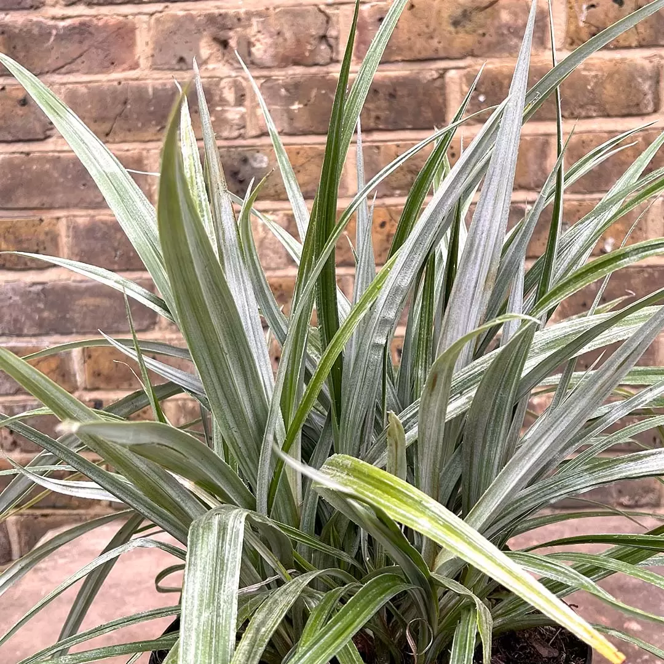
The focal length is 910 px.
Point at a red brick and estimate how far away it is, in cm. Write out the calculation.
Pixel: (151, 108)
Opposite edges: (61, 98), (243, 108)
Apparent size = √((243 - 61)² + (108 - 98)²) = 182 px
True size ≈ 21.0 cm
Depth = focal length × true size / apparent size = 910 × 21.0 / 182 = 105.0 cm
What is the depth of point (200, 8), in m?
1.024
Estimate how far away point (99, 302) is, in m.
1.086
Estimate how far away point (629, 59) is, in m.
1.008
